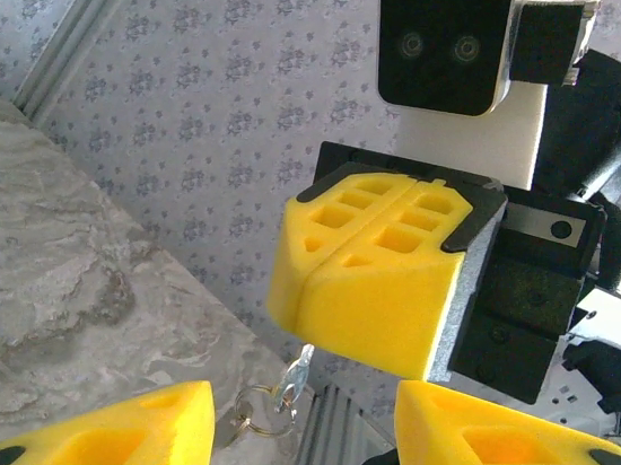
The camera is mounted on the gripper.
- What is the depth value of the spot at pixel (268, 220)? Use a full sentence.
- The spot at pixel (268, 220) appears at a camera distance of 76.0 cm.
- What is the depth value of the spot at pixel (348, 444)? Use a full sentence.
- The spot at pixel (348, 444) appears at a camera distance of 68.7 cm.
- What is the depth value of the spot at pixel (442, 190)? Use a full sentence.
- The spot at pixel (442, 190) appears at a camera distance of 13.3 cm.
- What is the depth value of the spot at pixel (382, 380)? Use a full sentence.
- The spot at pixel (382, 380) appears at a camera distance of 78.2 cm.
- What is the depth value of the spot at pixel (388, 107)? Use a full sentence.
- The spot at pixel (388, 107) appears at a camera distance of 69.6 cm.
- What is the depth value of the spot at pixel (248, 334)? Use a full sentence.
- The spot at pixel (248, 334) appears at a camera distance of 71.6 cm.
